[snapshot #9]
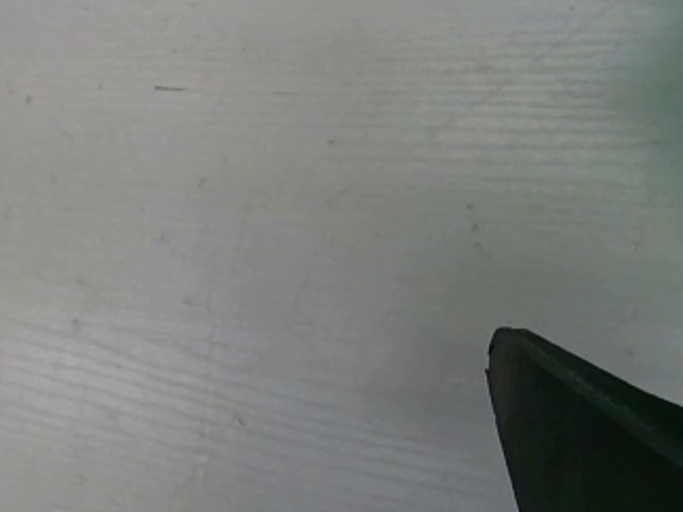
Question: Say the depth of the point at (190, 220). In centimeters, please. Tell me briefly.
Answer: 23.8cm or so.

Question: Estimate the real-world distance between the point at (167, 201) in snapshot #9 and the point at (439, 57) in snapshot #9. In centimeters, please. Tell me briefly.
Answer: Somewhere around 8.7cm.

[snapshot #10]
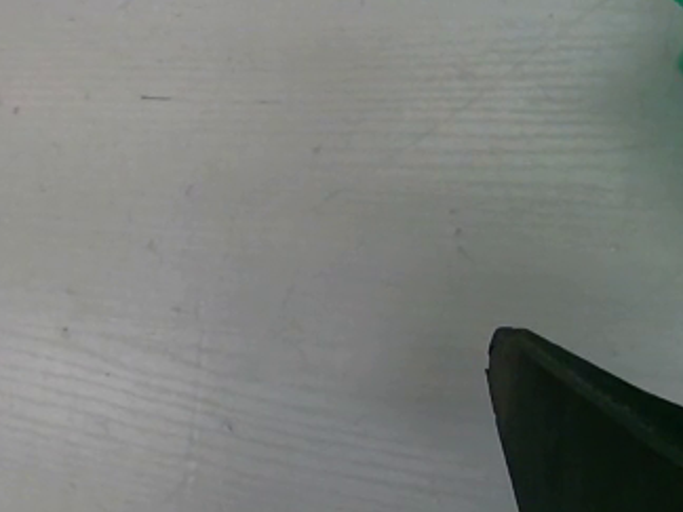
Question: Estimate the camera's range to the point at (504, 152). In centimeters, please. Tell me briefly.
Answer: Maybe 22.0cm.

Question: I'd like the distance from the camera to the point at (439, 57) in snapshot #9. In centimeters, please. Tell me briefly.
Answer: Looks like 22.1cm.

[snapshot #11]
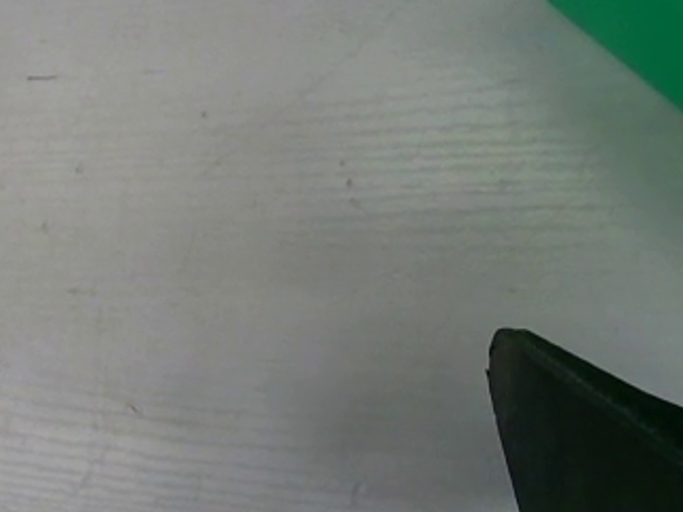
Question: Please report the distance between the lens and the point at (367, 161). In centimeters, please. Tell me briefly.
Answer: Somewhere near 21.2cm.

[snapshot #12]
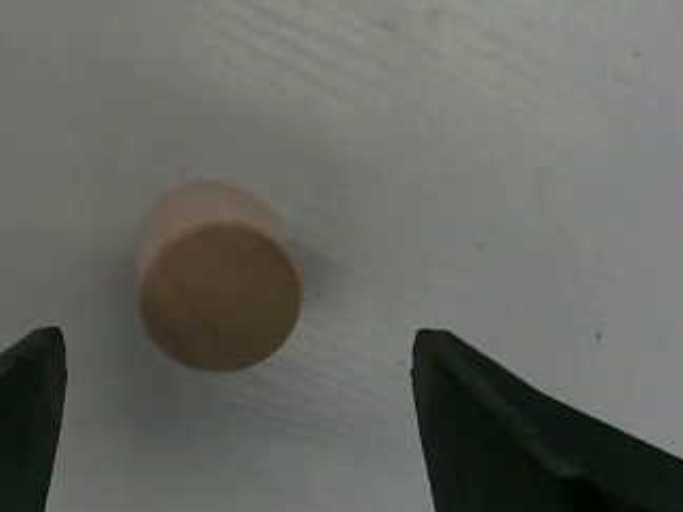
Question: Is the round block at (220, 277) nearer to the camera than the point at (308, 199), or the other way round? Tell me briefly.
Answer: Closer: the round block at (220, 277)

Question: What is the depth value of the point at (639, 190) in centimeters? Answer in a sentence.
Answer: That's 19.0cm.

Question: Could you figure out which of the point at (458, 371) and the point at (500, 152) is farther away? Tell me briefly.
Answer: the point at (500, 152)

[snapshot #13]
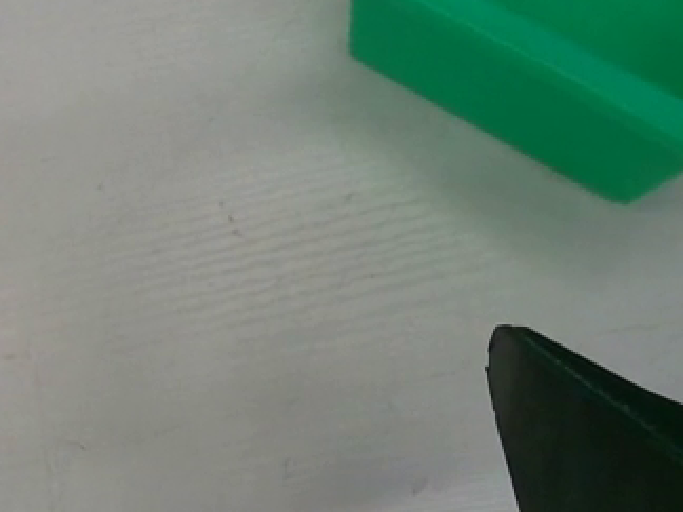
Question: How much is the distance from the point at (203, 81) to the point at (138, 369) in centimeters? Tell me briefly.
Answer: Straight line: 9.5cm.

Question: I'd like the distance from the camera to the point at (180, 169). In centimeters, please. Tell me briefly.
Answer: Looks like 26.1cm.

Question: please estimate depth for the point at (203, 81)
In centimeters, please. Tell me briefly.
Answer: Maybe 26.6cm.

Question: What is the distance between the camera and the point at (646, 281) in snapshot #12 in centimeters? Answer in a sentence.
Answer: I'd say 19.8cm.

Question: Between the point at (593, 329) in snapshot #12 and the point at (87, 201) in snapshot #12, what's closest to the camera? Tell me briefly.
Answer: the point at (87, 201) in snapshot #12

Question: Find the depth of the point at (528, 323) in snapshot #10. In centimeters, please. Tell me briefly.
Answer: Approximately 22.0cm.

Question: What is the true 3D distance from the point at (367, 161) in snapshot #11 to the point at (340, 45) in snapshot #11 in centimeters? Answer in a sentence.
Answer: It's about 3.1cm.

